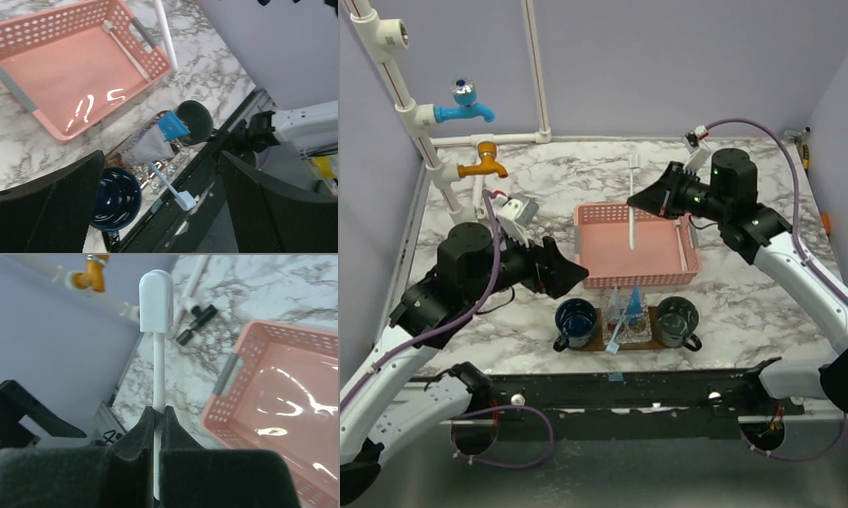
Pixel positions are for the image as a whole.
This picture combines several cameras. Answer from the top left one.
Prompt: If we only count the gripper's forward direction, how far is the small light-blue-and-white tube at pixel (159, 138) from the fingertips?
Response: 0.090 m.

